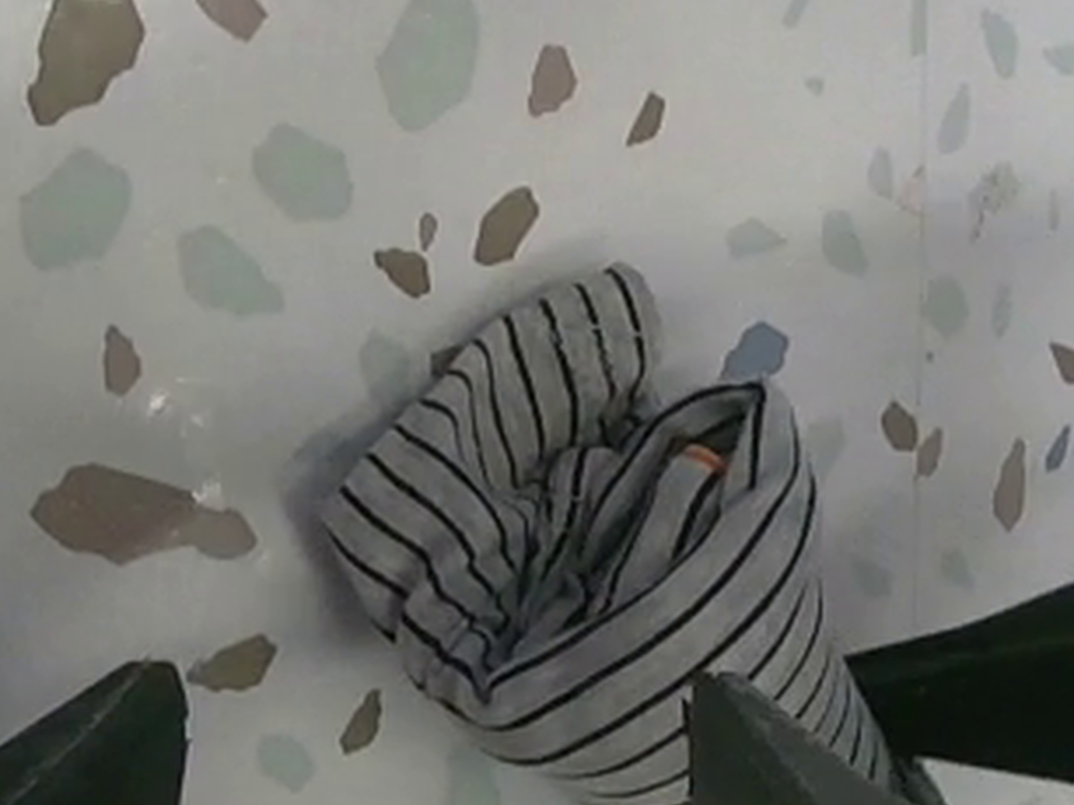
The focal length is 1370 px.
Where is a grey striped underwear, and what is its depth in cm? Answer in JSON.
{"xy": [568, 547], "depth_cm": 19.6}
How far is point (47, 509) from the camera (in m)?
0.170
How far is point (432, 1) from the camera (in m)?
0.190
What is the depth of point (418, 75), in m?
0.190
